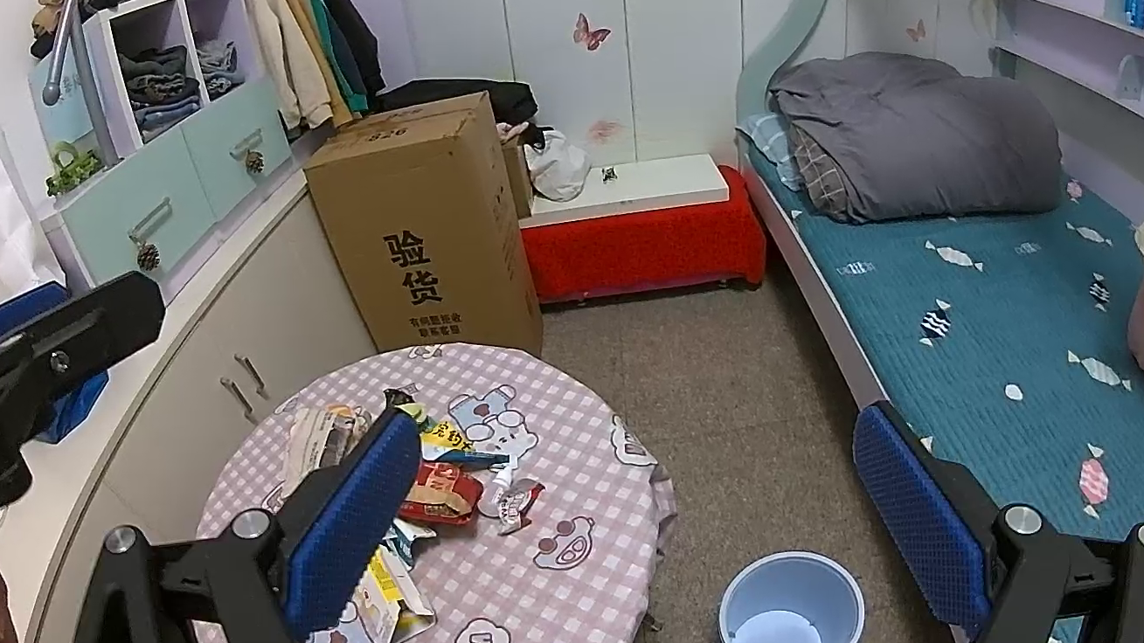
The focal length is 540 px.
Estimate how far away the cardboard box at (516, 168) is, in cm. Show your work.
True span ≈ 24.6 cm
Endpoints: (511, 141), (527, 217)
Apparent span = √((527 - 511)² + (217 - 141)²) = 78 px
Distance from the camera = focal length · true span / apparent span = 540 · 24.6 / 78 = 170.3 cm
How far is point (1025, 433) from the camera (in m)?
0.742
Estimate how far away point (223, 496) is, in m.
0.482
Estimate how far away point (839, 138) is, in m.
1.364
